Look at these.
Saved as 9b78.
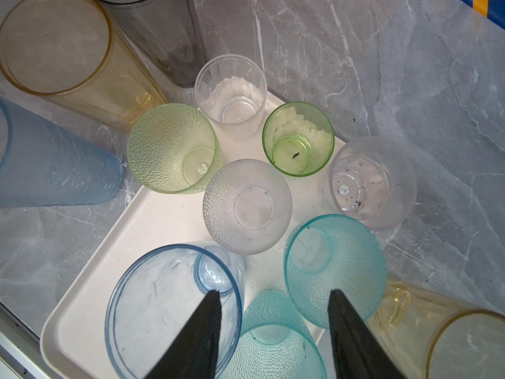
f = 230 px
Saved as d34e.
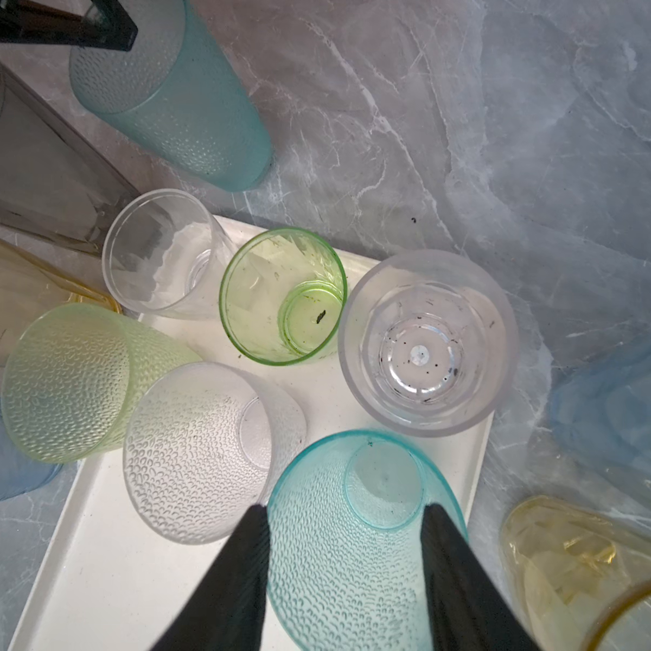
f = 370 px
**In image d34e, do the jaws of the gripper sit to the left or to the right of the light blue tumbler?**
right

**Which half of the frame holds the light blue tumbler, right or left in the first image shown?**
right

